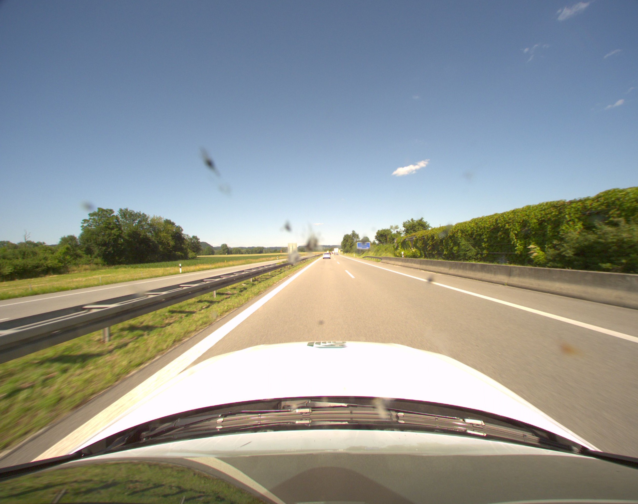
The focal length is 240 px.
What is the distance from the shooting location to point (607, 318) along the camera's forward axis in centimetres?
517

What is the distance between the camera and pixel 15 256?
139 feet

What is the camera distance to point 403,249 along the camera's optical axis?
100 feet

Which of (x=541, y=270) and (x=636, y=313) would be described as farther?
(x=541, y=270)

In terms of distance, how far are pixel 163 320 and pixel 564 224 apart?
14068 millimetres

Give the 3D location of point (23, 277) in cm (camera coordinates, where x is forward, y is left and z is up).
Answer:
(3792, 4763, -431)

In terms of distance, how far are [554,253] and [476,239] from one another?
238 inches

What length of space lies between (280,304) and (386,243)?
193ft

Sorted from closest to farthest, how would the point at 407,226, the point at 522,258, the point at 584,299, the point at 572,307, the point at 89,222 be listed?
the point at 572,307 → the point at 584,299 → the point at 522,258 → the point at 407,226 → the point at 89,222

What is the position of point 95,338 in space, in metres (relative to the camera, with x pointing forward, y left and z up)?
(4.22, 4.03, -1.53)

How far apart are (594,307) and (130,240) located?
311 ft

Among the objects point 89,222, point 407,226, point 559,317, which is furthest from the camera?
point 89,222

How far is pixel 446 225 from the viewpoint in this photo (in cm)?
1937

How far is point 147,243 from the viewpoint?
259ft

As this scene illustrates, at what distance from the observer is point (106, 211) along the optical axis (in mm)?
66244

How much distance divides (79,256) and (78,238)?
4.91 meters

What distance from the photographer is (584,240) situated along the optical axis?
8.41 meters

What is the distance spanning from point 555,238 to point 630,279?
4.52 metres

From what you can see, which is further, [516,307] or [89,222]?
[89,222]

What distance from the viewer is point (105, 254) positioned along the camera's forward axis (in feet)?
209

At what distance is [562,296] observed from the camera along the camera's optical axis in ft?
25.5

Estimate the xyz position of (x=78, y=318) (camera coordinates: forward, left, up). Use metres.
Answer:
(3.28, 3.37, -0.92)

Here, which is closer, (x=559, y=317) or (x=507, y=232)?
(x=559, y=317)
